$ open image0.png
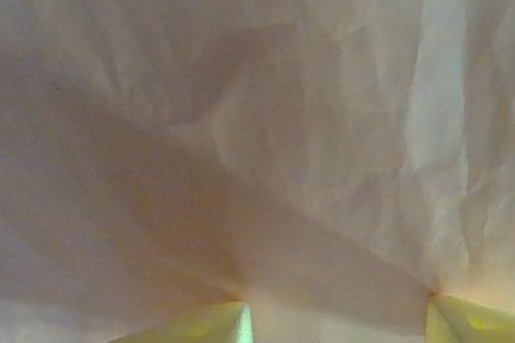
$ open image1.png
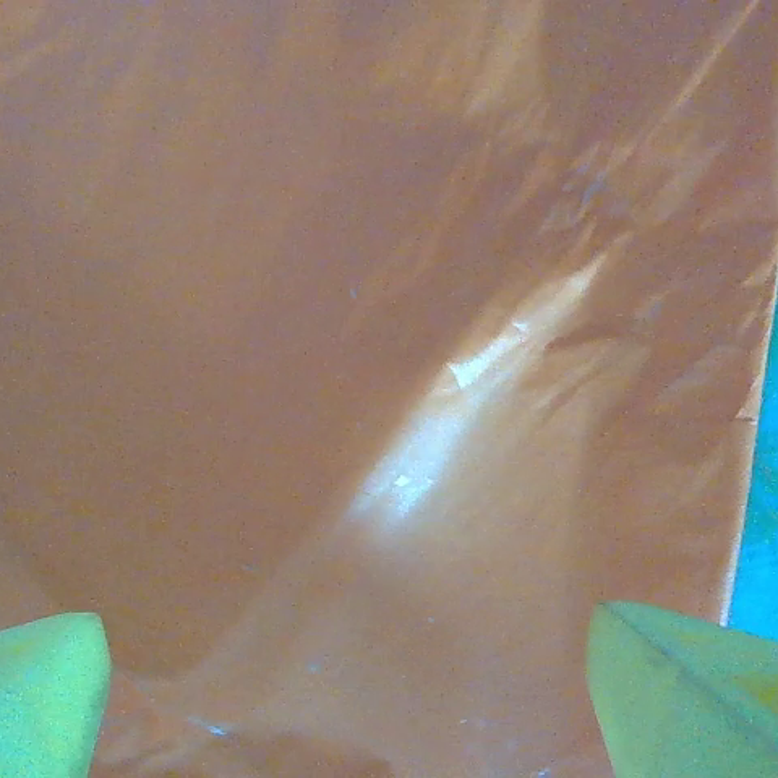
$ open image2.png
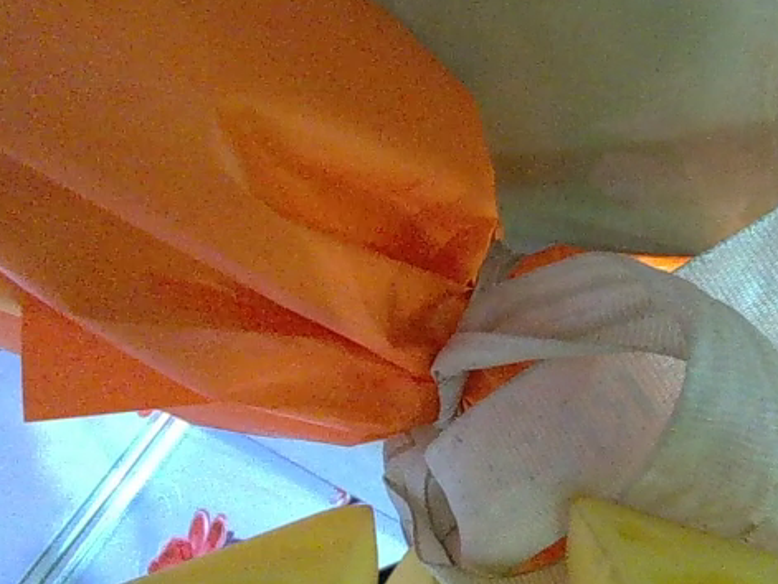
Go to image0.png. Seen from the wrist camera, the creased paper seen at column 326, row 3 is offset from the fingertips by 0.2 cm to the left.
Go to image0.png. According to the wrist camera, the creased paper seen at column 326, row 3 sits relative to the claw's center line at 5.8 cm up.
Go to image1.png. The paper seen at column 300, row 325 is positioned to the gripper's left.
